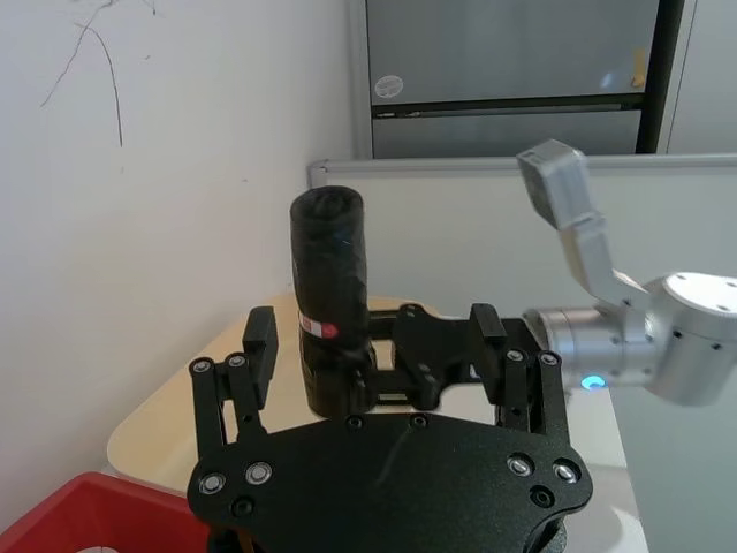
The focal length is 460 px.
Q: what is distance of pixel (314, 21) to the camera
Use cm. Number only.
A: 86.5
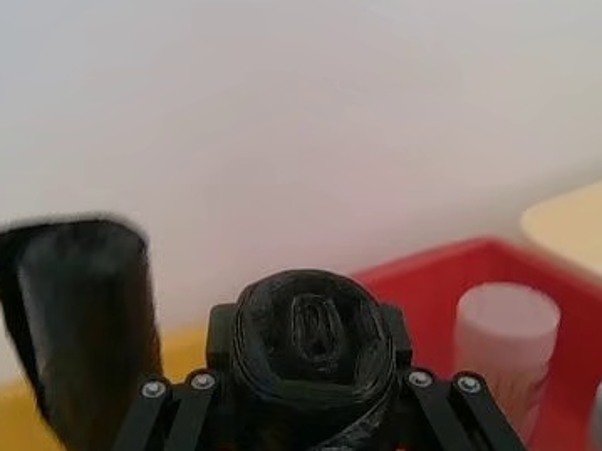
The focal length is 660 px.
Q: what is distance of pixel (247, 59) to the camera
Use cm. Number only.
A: 37.8
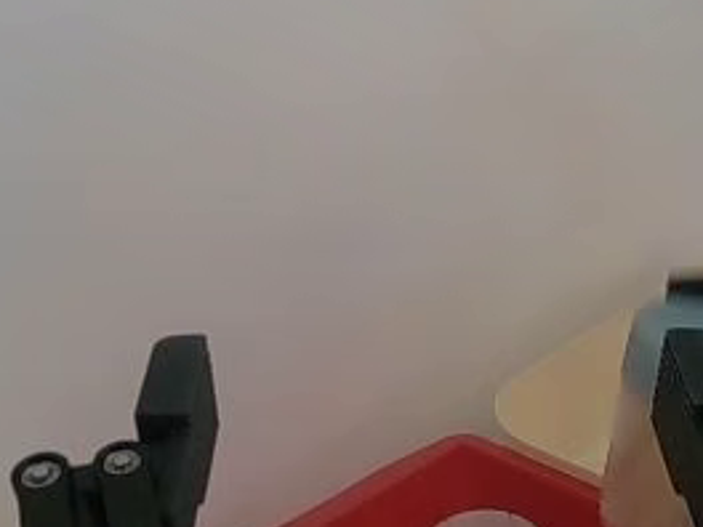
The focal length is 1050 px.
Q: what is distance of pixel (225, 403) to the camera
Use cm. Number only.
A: 52.5
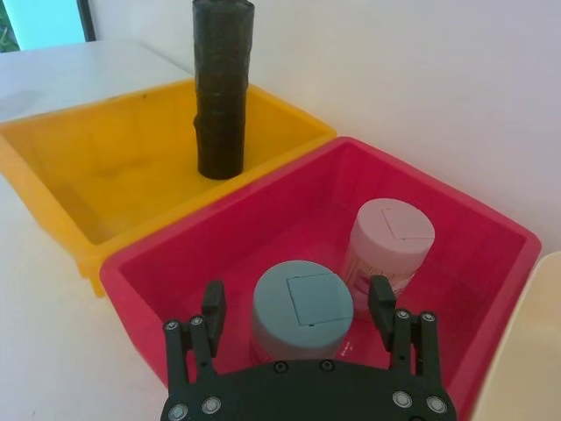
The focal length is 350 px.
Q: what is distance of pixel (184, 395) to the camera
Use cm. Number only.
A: 10.5
